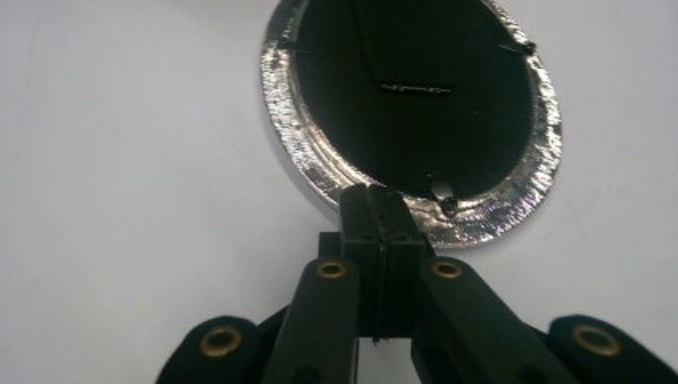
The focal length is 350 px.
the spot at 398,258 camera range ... 7.3 centimeters
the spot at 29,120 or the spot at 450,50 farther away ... the spot at 450,50
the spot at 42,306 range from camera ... 9.5 centimeters
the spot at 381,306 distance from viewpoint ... 7.5 centimeters
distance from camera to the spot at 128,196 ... 11.5 centimeters
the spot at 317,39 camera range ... 15.5 centimeters
